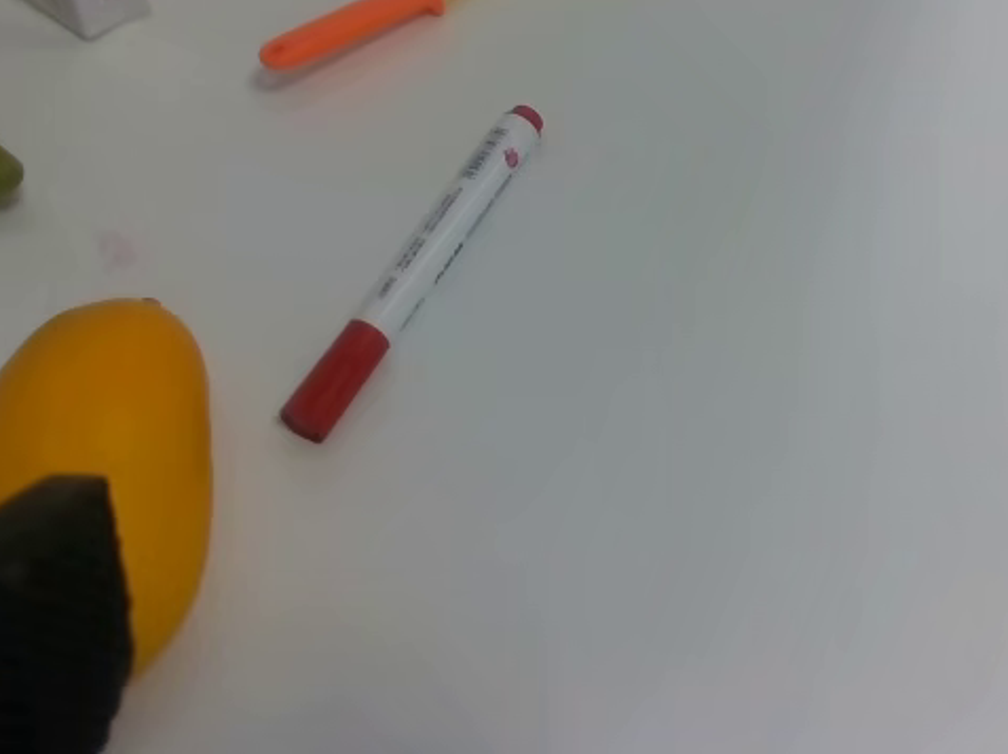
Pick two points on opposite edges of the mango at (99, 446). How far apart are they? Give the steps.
True size ≈ 7.5 cm
Edges: (7, 364), (206, 541)
Size in the image = √((206 - 7)² + (541 - 364)²) = 266 px
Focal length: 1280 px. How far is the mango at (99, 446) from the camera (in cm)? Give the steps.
Distance = focal length × true size / size in the image = 1280 × 7.5 / 266 = 36.1 cm
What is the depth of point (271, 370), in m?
0.406
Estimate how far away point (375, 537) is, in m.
0.373
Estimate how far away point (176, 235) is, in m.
0.438
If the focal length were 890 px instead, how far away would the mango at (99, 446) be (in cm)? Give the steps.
Distance = focal length × true size / size in the image = 890 × 7.5 / 266 = 25.1 cm
